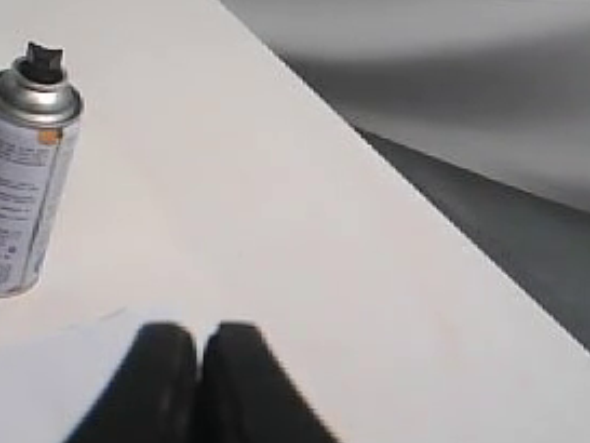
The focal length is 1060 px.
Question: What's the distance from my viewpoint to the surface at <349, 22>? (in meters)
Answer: It's roughly 1.235 meters from the lens.

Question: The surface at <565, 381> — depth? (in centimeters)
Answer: 75.8 centimeters from the camera.

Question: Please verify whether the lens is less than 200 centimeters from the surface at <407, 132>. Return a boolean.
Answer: true

